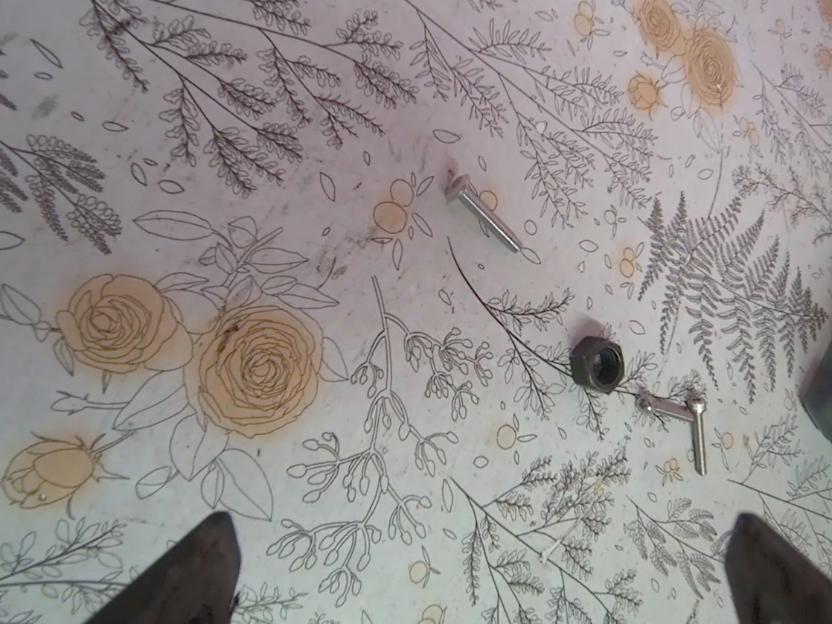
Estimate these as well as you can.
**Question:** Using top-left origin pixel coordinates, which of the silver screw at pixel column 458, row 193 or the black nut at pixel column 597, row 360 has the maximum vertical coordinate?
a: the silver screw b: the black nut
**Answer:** b

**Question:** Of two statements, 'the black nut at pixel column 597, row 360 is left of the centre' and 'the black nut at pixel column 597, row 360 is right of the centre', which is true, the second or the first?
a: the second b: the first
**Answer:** a

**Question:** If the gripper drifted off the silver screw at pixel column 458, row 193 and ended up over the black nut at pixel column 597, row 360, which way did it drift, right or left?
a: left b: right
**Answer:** b

